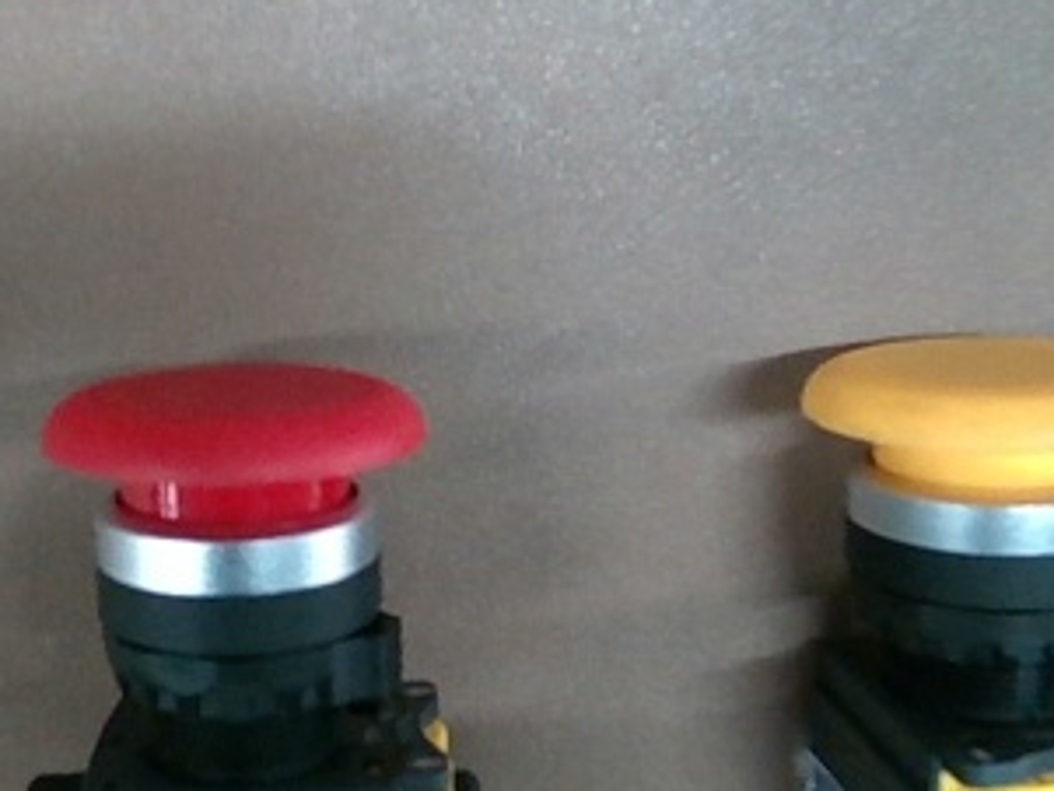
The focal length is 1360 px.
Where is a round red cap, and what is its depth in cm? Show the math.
Location: (211, 449)
Edge pixels: (47, 451), (411, 451)
Size in the image = 411 - 47 = 364 px
Physical size ~ 3.6 cm
Depth = focal length * physical size / size in the image = 1360 * 3.6 / 364 = 13.5 cm
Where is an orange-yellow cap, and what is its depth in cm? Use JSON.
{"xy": [989, 418], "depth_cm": 14.1}
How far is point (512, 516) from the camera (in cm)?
16.8
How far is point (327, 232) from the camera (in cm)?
16.1
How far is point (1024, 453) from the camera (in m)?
0.142
